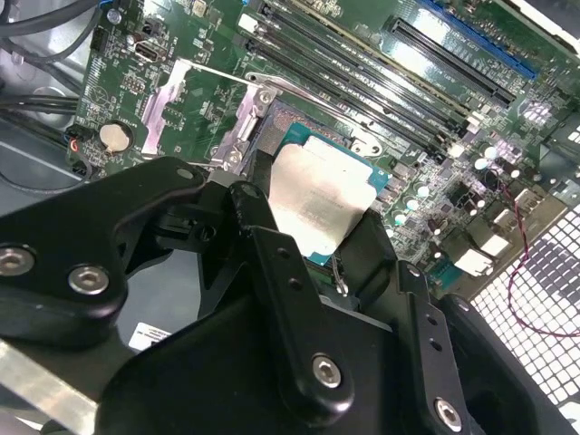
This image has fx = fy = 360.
- the spot at x=260, y=67 distance from lens (millimeters): 223
- the spot at x=546, y=415 camera depth (millimeters): 82
- nearest to cam (the spot at x=272, y=314|the spot at x=226, y=62): spot at x=272, y=314
- nearer item, the spot at x=438, y=362 vs the spot at x=75, y=73: spot at x=438, y=362
- the spot at x=294, y=95 observed depth (millimeters): 229
